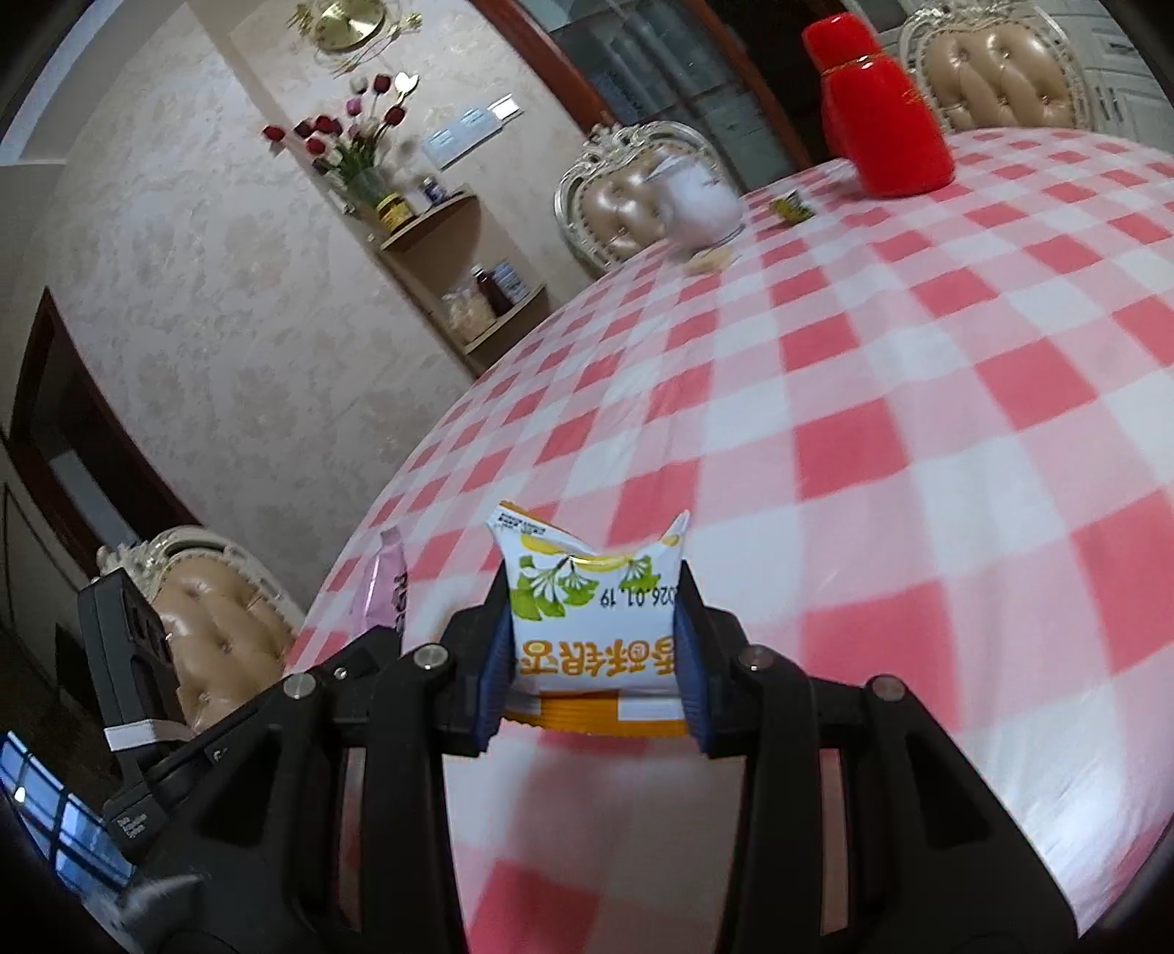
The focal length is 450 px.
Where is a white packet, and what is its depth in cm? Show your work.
Position in the image: (593, 621)
Opposite edges: (510, 598), (674, 606)
Apparent size = sqrt((674 - 510)**2 + (606 - 598)**2) = 164 px
Real size ~ 3.8 cm
Depth = focal length * real size / apparent size = 450 * 3.8 / 164 = 10.4 cm
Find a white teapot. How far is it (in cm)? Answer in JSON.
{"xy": [703, 213], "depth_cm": 53.9}
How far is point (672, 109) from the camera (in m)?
1.319
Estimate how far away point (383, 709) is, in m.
0.061
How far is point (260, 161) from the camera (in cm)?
70.9
